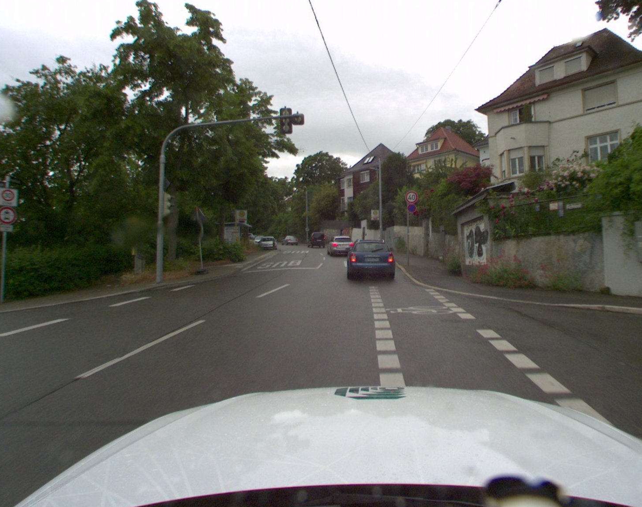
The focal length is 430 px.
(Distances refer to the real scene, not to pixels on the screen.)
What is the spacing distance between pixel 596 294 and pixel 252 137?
67.7ft

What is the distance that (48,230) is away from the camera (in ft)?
68.9

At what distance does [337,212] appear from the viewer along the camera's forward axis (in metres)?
66.0

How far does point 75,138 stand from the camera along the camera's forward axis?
17.8 m

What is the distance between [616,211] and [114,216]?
20.6 metres

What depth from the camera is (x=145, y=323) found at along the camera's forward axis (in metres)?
8.18

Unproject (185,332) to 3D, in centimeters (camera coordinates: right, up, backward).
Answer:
(-211, -123, -720)

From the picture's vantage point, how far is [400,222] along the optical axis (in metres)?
34.2

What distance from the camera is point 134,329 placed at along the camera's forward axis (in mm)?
7604

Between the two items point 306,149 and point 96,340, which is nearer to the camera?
point 96,340

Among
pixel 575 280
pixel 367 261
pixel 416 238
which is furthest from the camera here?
pixel 416 238

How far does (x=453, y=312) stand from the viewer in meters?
8.10

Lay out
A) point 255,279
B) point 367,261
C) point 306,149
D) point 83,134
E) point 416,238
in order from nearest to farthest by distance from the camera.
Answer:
point 367,261
point 255,279
point 83,134
point 306,149
point 416,238

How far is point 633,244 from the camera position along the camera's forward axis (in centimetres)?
896

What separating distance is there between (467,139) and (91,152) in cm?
5758

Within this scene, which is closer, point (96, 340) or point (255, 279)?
point (96, 340)

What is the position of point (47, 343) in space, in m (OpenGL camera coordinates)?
(-4.05, -1.31, -6.98)

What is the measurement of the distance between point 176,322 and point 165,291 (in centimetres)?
661

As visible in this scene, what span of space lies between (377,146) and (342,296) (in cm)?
5822

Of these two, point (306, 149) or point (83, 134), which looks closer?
point (83, 134)

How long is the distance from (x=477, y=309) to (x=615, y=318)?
93.5 inches

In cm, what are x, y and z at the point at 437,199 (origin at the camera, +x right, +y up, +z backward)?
(654, 297, -2297)

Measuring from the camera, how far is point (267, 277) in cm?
1648
